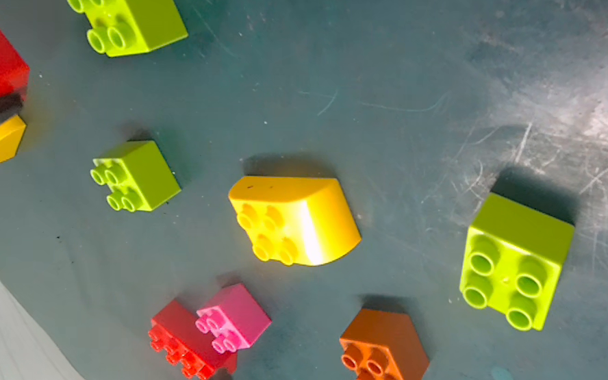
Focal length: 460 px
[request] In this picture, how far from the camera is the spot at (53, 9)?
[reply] It's 28 cm away.
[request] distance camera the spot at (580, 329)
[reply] Maybe 16 cm.
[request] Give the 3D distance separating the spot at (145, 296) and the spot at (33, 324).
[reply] roughly 43 cm
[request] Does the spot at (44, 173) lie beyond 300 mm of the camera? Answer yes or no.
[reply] Yes.
